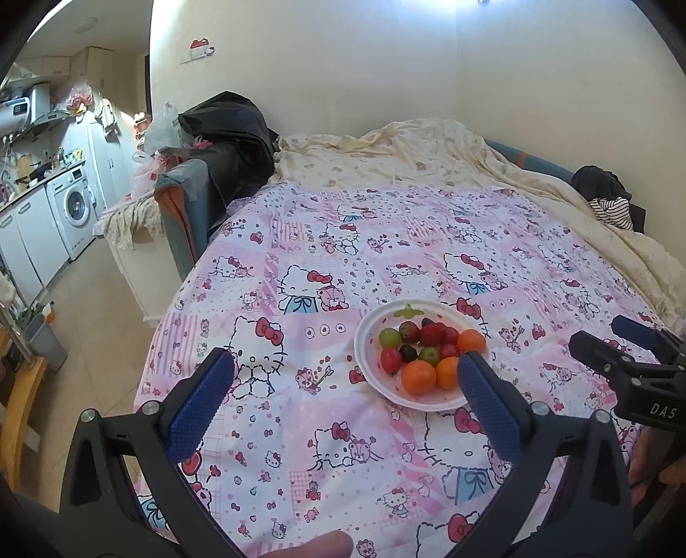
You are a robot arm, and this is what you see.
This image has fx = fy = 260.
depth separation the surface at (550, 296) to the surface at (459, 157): 0.87 m.
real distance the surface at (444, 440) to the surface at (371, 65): 1.78 m.
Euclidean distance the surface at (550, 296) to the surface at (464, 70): 1.72 m.
